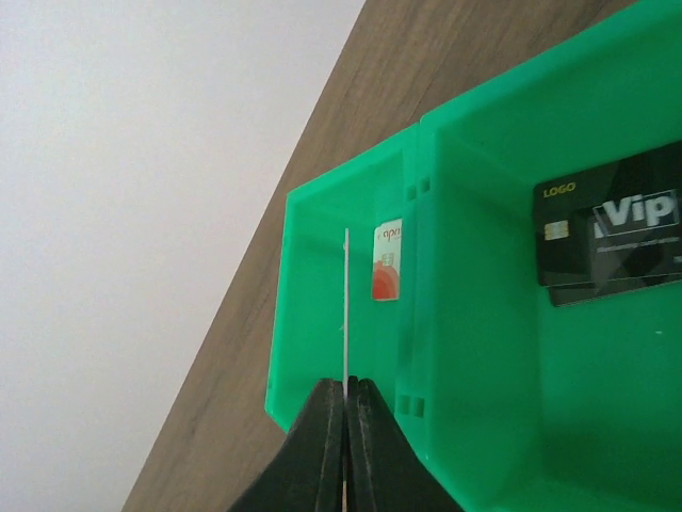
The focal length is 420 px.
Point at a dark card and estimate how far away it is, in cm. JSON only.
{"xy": [607, 219], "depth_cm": 18.4}
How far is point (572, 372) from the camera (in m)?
0.184
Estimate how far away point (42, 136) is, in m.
0.381
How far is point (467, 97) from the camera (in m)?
0.169
